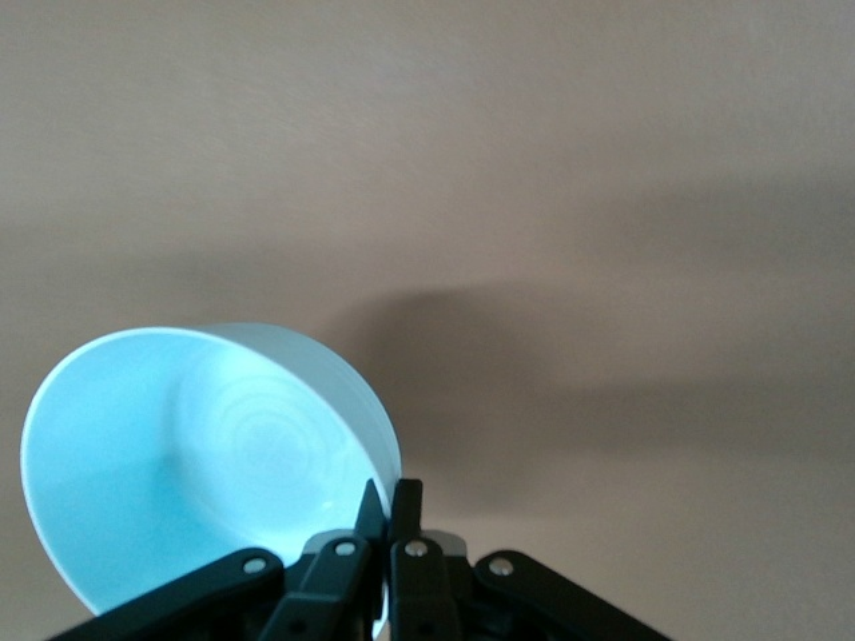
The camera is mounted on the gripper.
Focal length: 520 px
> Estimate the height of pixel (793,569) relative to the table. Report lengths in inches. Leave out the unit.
0.0
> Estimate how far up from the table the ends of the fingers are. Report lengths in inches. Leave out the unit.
3.4
